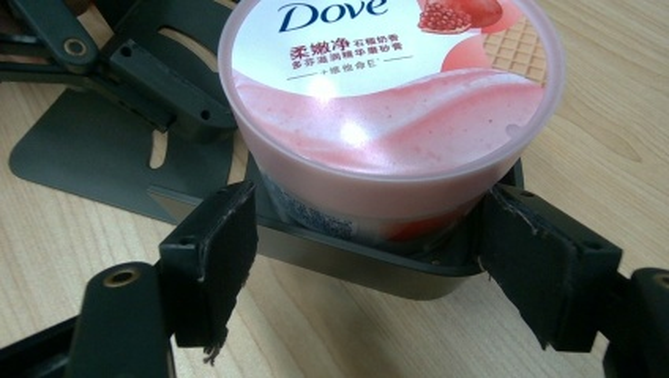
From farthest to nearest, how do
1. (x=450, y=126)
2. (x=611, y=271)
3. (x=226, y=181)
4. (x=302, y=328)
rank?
(x=226, y=181) → (x=302, y=328) → (x=450, y=126) → (x=611, y=271)

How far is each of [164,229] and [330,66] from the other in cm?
10.7

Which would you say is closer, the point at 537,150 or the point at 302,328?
the point at 302,328

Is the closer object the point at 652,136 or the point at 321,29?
the point at 321,29

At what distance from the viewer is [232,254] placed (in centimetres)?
7.6

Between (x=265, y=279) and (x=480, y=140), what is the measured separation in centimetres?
9.8

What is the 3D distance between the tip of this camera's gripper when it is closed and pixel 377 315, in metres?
0.049

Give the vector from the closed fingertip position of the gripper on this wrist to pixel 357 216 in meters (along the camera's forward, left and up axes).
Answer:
(-0.032, 0.003, 0.000)

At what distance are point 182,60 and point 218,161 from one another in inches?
2.95

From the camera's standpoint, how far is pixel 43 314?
134 millimetres

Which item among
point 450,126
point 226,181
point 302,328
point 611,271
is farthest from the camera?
point 226,181

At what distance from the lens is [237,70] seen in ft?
0.309

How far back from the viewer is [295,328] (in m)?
0.132

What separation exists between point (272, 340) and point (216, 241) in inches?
3.09

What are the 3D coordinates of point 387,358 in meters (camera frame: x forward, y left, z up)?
(0.127, -0.020, -0.063)

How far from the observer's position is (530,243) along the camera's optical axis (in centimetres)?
7.5

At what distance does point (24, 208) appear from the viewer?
0.155 m

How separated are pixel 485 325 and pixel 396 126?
9.4cm

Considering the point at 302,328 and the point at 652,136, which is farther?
the point at 652,136

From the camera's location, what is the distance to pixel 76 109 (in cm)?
17.8

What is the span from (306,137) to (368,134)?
0.56 inches

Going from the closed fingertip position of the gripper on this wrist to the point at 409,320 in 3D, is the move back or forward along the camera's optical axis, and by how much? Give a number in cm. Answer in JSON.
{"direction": "forward", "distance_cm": 2.1}

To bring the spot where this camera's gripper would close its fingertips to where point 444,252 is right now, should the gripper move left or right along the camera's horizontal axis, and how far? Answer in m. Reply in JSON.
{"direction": "right", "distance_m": 0.034}

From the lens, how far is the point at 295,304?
5.35 inches

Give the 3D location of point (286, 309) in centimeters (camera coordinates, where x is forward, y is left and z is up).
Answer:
(13.5, 1.9, -4.8)

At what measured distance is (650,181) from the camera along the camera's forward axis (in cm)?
16.0

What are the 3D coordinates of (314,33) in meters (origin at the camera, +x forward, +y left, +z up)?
(0.099, 0.006, 0.045)
